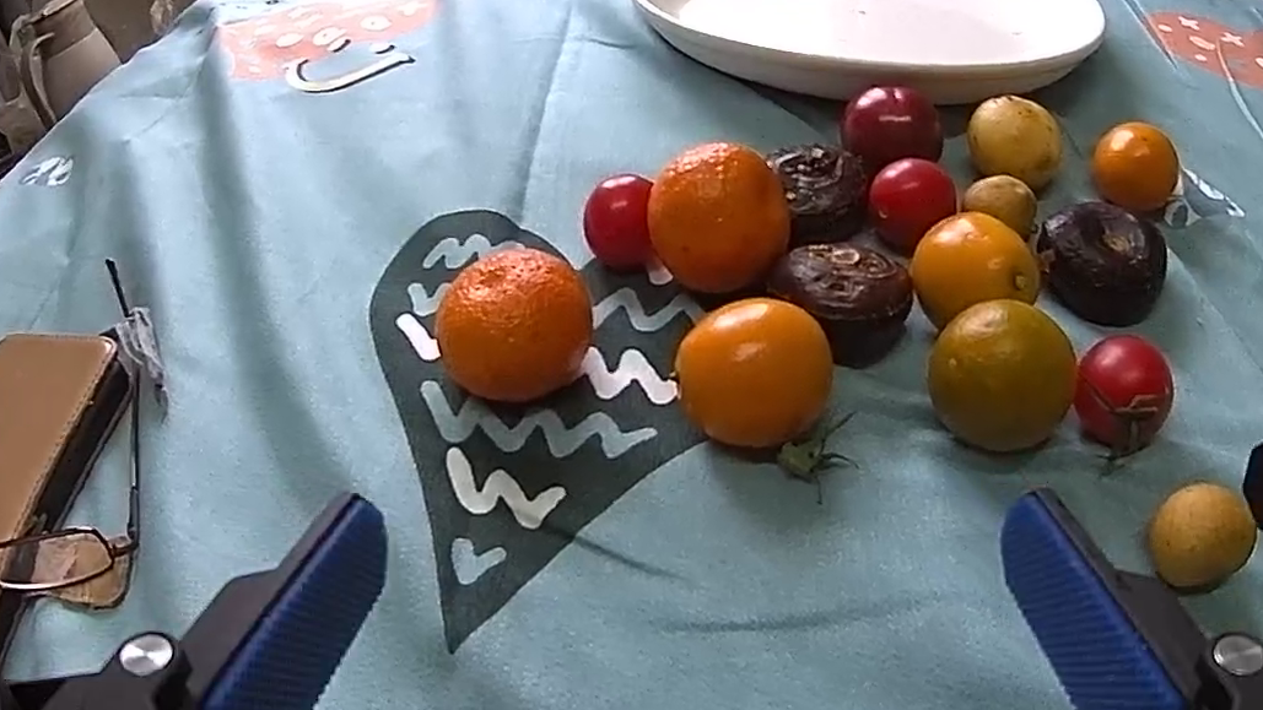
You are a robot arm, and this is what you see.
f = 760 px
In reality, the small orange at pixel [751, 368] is 39 mm wide.
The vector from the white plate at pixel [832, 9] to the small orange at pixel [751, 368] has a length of 296 mm.
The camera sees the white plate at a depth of 408 mm.
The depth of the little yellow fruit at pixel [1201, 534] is 138 mm.
